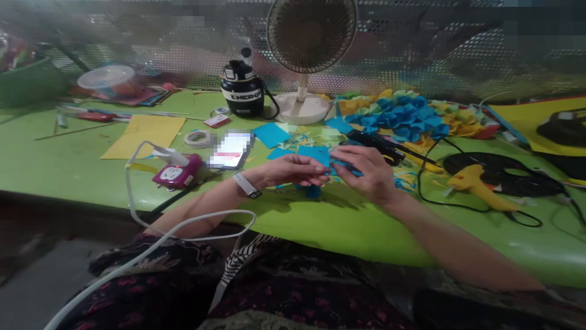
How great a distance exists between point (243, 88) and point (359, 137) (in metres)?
0.35

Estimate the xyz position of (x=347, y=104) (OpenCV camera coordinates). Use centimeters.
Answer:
(17.7, -26.1, 54.6)

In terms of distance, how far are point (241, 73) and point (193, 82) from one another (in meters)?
0.41

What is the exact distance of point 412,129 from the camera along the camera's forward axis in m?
0.45

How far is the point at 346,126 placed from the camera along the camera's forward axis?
49.6cm

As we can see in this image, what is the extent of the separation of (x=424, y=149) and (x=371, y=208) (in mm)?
281

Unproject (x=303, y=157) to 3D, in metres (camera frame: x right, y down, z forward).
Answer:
(0.019, -0.017, 0.287)

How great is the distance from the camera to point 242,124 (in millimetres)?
489

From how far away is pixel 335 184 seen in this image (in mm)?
356

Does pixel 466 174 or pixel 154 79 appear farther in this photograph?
pixel 154 79

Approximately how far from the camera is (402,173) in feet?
1.28

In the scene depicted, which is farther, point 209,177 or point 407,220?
point 209,177

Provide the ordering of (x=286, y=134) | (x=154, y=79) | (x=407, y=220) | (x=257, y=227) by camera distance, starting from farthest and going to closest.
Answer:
(x=154, y=79)
(x=286, y=134)
(x=257, y=227)
(x=407, y=220)

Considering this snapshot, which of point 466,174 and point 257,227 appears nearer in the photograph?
point 257,227

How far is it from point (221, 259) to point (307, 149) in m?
0.35

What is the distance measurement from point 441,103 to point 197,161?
0.70m

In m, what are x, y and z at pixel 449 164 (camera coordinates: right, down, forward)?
(0.381, -0.002, 0.418)

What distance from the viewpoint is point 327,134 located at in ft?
1.54

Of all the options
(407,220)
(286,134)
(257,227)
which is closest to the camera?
(407,220)

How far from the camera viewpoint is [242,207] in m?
0.31

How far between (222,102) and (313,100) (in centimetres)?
32.5

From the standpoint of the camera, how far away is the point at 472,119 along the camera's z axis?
48.4 centimetres

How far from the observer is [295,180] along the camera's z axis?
0.30m
